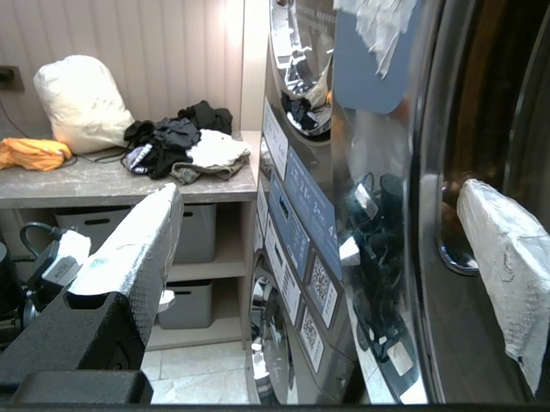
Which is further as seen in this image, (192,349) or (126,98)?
(192,349)

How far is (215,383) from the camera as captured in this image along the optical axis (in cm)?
153.8

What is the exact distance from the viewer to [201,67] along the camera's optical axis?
1458mm

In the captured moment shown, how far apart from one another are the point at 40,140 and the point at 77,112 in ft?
0.48

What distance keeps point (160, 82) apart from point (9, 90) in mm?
525

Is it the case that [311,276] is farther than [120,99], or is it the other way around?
[120,99]

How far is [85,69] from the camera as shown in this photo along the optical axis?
127.9 cm

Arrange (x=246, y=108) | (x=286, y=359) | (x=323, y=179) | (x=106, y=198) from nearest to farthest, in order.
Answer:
(x=323, y=179)
(x=286, y=359)
(x=106, y=198)
(x=246, y=108)

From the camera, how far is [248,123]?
5.226ft

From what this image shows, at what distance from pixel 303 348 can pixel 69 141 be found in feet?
3.44

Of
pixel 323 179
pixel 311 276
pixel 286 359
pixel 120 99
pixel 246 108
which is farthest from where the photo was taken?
pixel 246 108

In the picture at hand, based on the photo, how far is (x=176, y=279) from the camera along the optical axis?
1.43 metres

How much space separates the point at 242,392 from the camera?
149.9 cm

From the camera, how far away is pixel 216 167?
1.22m

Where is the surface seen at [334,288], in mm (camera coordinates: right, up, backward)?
(91, -126, -567)

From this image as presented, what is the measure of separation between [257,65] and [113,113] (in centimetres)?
56.8

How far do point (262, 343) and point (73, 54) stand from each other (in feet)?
3.94

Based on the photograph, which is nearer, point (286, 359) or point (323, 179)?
point (323, 179)

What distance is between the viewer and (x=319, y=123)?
556 mm

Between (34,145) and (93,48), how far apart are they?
413 millimetres

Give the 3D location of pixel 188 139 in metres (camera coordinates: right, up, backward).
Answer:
(-0.283, 0.218, -1.239)

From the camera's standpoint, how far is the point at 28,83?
1.38 m

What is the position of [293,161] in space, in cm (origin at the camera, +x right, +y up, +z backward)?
(3.3, 8.3, -69.1)
